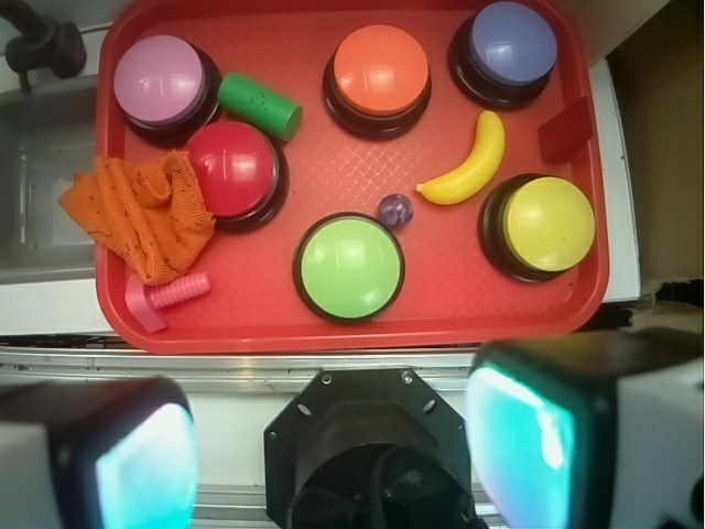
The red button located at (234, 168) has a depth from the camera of 259 millimetres.
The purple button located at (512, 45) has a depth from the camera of 270 millimetres.
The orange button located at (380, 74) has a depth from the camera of 264 millimetres.
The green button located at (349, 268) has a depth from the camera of 262 millimetres.
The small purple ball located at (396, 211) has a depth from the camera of 271 millimetres.
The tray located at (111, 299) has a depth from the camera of 274 millimetres.
